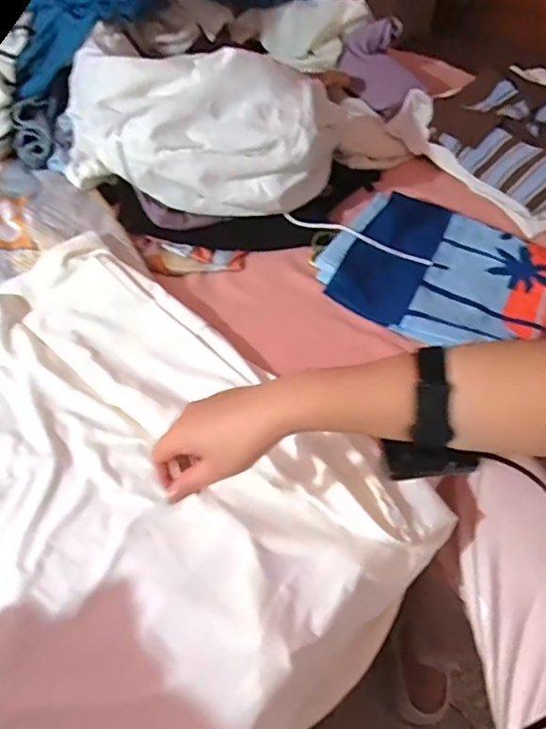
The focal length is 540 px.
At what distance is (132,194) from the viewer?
29.83 inches

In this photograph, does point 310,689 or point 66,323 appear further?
point 66,323

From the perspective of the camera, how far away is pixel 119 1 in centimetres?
84.6

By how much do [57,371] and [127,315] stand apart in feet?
0.35

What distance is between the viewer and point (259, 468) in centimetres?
54.5

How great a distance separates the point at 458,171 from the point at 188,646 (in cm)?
76.2

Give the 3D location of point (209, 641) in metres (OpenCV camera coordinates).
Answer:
(-0.054, 0.235, 0.457)

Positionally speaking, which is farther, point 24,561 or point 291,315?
point 291,315

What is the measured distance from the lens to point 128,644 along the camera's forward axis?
18.29 inches

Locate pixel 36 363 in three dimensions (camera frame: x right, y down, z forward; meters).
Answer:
(-0.268, -0.002, 0.611)

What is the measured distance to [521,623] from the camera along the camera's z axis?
0.53m

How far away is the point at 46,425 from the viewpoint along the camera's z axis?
0.58 meters

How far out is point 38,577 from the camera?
484 mm

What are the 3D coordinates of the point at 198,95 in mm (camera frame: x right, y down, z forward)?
(-94, -336, 674)

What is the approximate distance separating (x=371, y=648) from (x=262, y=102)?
2.126 feet

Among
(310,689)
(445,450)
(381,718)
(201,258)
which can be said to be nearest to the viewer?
(445,450)

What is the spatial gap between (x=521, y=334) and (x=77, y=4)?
846 mm

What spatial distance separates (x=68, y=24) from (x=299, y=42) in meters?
0.42

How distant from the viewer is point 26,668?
0.44 meters

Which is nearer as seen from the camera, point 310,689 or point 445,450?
point 445,450

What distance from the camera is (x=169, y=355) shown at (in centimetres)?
64.3

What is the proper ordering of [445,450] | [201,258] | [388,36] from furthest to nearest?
[388,36] → [201,258] → [445,450]

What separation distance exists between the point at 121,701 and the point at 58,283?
1.536 ft
